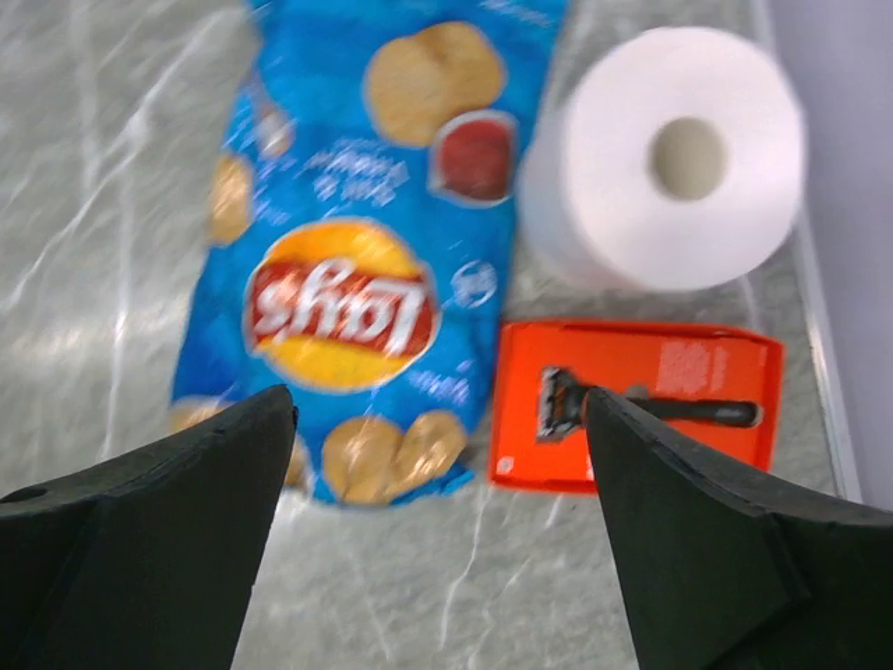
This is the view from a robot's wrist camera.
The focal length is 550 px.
Prompt: Please determine the vector pointing from the gripper's fingertips to the white roll, with components in millimeters along the camera axes (x forward, y left, z up).
Response: [87, -94, 84]

